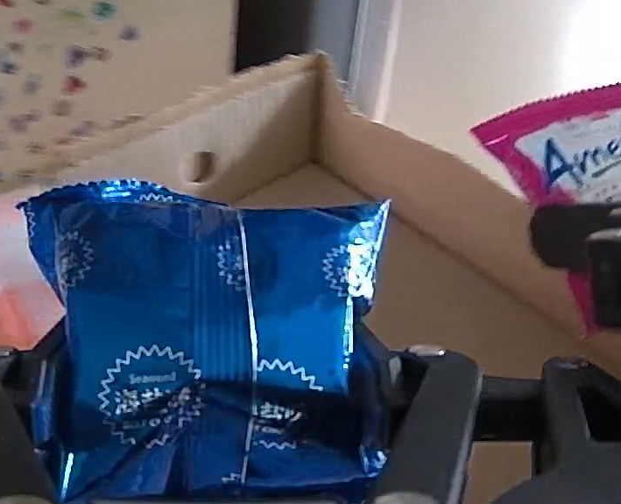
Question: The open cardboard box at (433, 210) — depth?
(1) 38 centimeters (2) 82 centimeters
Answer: (1)

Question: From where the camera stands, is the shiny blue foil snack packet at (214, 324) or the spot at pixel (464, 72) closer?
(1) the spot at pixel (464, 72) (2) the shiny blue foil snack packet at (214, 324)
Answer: (2)

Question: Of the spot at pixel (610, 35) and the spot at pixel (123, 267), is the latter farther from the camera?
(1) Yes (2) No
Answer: (2)

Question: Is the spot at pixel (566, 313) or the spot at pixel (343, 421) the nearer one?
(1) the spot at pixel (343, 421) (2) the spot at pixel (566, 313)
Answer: (1)

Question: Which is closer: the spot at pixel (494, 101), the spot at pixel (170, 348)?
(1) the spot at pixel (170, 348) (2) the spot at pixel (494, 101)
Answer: (1)

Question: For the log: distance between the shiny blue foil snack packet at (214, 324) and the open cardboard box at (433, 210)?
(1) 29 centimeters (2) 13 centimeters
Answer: (1)

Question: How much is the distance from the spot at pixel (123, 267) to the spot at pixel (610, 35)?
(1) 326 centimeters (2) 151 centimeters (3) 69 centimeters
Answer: (3)

